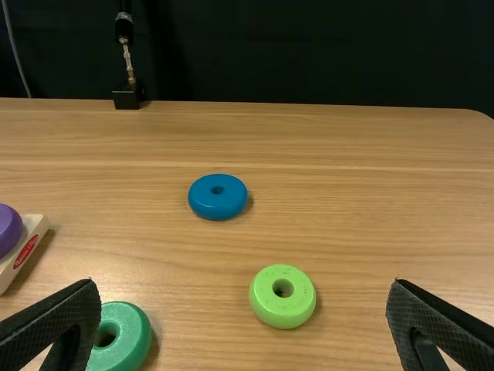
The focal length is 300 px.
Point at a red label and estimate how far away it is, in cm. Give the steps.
Position in the image: (28, 247)
Opposite edges: (13, 268), (38, 235)
Apparent size = √((38 - 13)² + (268 - 235)²) = 41 px
Physical size ≈ 3.8 cm
Depth = focal length × physical size / apparent size = 300 × 3.8 / 41 = 27.8 cm
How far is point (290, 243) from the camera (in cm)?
30.4
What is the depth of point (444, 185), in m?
0.39
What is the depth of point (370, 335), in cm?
23.0
